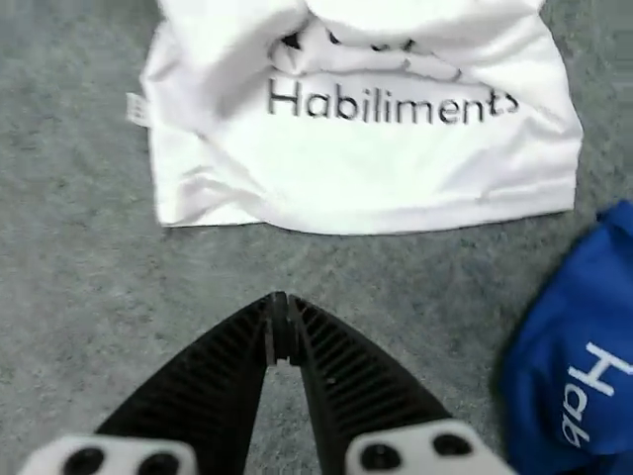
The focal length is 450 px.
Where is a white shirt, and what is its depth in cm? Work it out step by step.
Location: (366, 148)
Edge pixels: (140, 117), (578, 117)
Span in pixels = 578 - 140 = 438 px
Actual span ≈ 22.6 cm
Depth = focal length · actual span / span in pixels = 450 · 22.6 / 438 = 23.2 cm
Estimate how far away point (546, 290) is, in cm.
24.1
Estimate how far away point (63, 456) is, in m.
0.071
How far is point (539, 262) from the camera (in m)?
0.244
